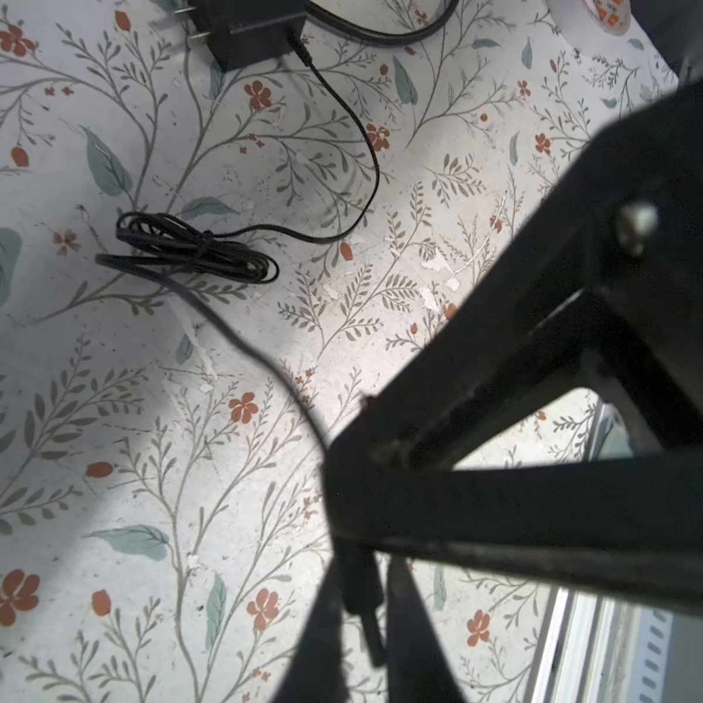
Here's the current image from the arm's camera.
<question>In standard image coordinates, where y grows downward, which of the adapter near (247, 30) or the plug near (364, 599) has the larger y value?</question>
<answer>the plug</answer>
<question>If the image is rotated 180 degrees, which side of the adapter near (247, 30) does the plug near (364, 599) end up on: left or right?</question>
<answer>left</answer>
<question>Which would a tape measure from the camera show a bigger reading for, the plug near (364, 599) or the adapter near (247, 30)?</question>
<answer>the adapter</answer>
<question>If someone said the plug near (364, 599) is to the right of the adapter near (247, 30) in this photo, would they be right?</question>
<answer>yes</answer>
